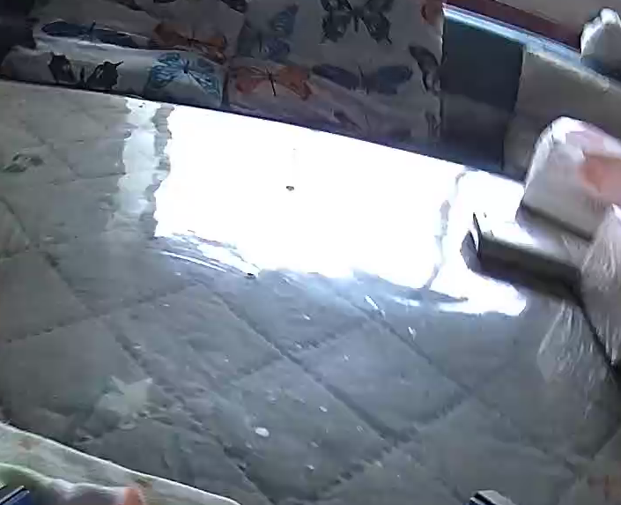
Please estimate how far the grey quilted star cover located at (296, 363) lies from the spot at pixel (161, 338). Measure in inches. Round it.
2 inches
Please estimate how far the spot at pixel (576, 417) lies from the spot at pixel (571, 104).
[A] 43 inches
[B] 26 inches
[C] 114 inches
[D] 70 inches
D
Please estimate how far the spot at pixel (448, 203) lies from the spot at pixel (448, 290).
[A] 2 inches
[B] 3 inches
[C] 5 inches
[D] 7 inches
C
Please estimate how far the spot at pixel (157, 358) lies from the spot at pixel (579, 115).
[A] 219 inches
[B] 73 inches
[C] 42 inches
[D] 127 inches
B
